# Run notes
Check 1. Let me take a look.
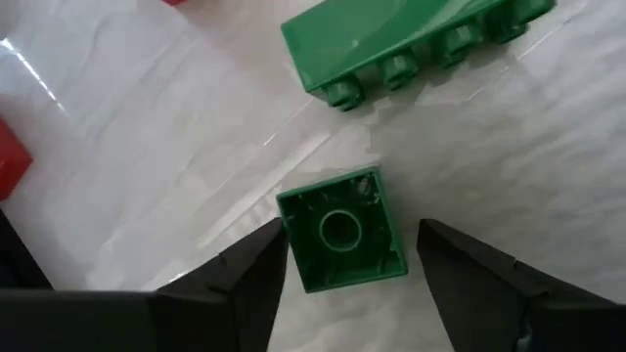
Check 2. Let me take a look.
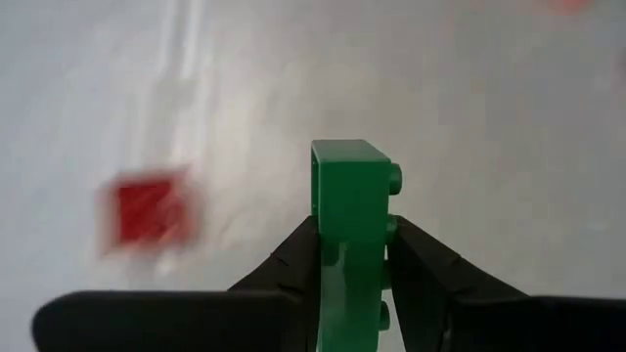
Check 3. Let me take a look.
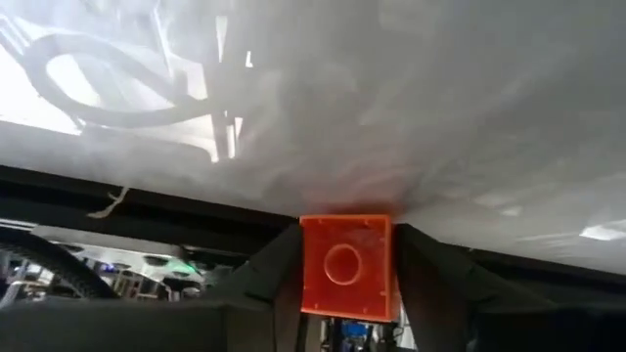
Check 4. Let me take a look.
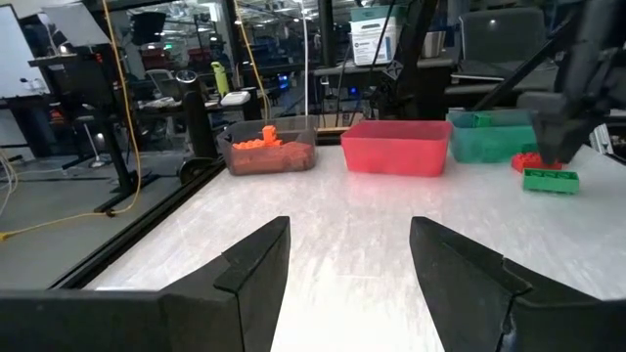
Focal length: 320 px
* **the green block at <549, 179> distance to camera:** 44.0 cm
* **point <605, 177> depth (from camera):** 46.4 cm
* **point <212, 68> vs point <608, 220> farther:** point <212, 68>
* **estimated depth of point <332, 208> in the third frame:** 11.5 cm
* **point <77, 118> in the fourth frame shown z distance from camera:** 221.9 cm
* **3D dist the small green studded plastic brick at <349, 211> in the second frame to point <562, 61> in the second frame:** 28.0 cm
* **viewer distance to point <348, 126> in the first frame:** 11.6 cm
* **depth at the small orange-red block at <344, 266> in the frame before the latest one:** 9.9 cm
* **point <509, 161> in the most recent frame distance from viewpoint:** 55.7 cm
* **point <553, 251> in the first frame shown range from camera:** 10.3 cm
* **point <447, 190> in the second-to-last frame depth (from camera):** 9.3 cm
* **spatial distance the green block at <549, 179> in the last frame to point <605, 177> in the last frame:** 10.4 cm
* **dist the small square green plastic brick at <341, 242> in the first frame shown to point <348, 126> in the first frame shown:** 4.2 cm
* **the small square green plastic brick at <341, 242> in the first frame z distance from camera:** 10.3 cm
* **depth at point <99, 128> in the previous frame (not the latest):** 8.0 cm
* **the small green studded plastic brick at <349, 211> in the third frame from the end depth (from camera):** 8.5 cm
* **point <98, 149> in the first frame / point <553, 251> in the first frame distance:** 19.6 cm
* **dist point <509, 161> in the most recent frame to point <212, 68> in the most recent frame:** 230.2 cm
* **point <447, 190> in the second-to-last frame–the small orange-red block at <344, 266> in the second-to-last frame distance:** 3.8 cm
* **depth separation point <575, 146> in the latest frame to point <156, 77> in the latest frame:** 197.3 cm
